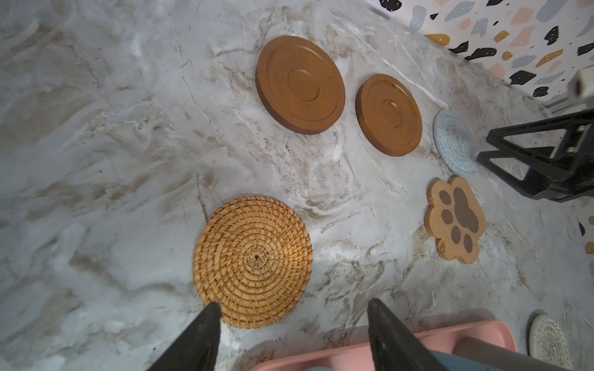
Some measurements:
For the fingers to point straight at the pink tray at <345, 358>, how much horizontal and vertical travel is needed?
Right by 5.0 cm; down by 13.7 cm
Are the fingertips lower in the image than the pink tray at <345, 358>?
No
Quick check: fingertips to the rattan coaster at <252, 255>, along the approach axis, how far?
7.9 cm
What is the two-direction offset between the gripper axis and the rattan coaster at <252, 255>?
Left by 3.6 cm; down by 4.2 cm
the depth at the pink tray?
20.1 cm
